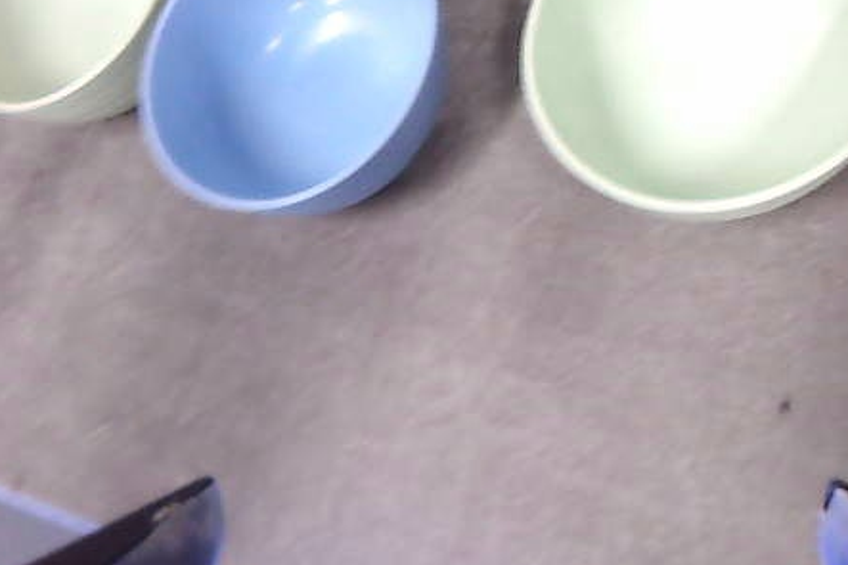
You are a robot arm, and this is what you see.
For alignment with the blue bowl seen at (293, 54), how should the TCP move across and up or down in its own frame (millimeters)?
left by 109 mm, then up by 48 mm

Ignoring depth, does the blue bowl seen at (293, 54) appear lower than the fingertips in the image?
no

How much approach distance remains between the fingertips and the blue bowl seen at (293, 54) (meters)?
0.316 m

